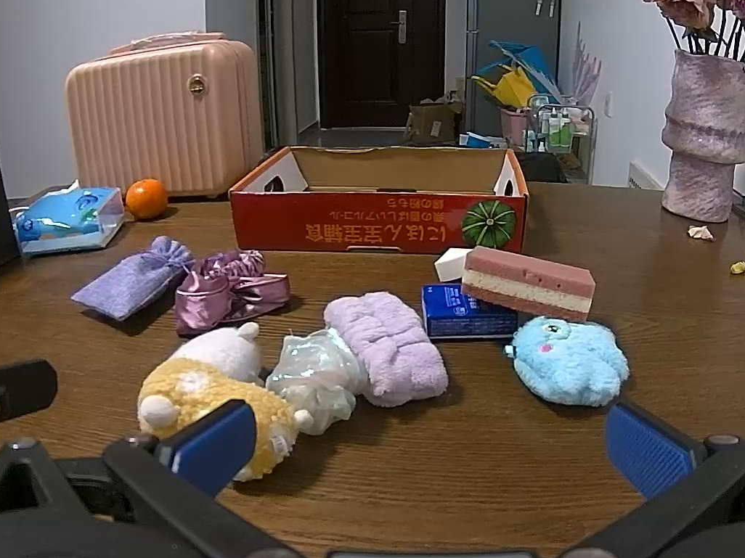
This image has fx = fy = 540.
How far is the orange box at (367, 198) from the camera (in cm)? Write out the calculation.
Actual size: about 32.9 cm
Opposite edges: (229, 196), (527, 202)
Size in the image = sqrt((527 - 229)^2 + (202 - 196)^2) = 298 px
Distance = focal length * actual size / size in the image = 540 * 32.9 / 298 = 59.6 cm
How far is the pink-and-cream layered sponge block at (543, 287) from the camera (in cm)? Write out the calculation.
Actual size: about 9.9 cm
Opposite edges: (464, 270), (592, 298)
Size in the image = sqrt((592 - 464)^2 + (298 - 270)^2) = 131 px
Distance = focal length * actual size / size in the image = 540 * 9.9 / 131 = 40.8 cm
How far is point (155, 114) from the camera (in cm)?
70.7
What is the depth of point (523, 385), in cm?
39.4
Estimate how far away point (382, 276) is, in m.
0.55
